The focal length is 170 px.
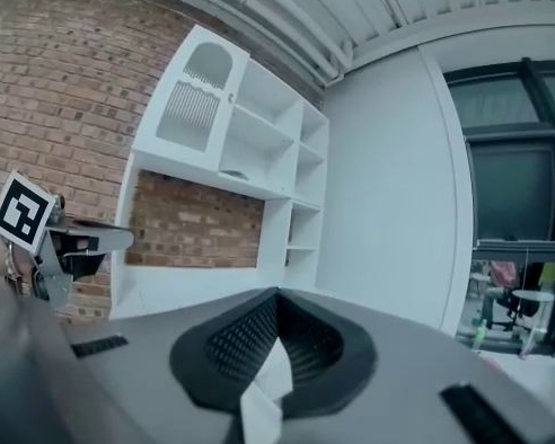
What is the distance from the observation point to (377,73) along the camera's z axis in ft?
3.38

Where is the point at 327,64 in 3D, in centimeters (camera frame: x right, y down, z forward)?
(41.2, -130.9, 105.2)

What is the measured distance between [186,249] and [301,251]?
679 mm

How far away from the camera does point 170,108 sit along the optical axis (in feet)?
1.58

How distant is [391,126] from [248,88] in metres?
1.01

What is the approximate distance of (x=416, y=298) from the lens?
0.78 metres

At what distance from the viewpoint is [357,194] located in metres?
1.14

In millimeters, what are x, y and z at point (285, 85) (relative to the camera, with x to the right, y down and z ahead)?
(41, -754, 771)

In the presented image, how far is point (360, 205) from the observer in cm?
111.1

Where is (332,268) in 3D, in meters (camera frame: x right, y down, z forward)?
(0.402, 0.352, 1.214)

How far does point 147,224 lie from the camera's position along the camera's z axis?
27.23 inches

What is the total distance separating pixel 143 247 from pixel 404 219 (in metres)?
1.41

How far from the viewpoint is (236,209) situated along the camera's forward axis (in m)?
0.99

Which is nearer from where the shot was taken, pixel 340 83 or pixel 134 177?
pixel 134 177

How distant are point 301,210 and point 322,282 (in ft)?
1.94

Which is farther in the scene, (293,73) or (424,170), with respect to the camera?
(293,73)

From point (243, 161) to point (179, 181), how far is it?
14.00 inches

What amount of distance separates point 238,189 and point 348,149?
0.95m

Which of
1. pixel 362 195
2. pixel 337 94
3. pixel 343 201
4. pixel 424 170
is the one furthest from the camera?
pixel 337 94

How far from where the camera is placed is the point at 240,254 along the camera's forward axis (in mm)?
1026

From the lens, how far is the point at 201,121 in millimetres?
543

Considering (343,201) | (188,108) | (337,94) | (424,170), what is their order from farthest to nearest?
1. (337,94)
2. (343,201)
3. (424,170)
4. (188,108)

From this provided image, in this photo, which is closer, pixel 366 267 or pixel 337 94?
pixel 366 267
